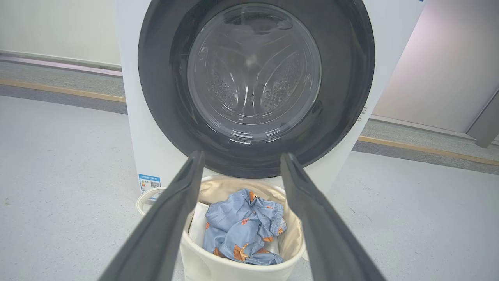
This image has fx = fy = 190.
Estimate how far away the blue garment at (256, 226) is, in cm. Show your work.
Real size ~ 20.1 cm
Edge pixels: (207, 223), (286, 229)
Apparent size = sqrt((286 - 207)**2 + (229 - 223)**2) = 79 px
Depth = focal length * real size / apparent size = 190 * 20.1 / 79 = 48.3 cm
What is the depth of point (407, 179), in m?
1.101
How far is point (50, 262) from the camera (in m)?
0.475
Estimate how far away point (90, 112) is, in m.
1.122
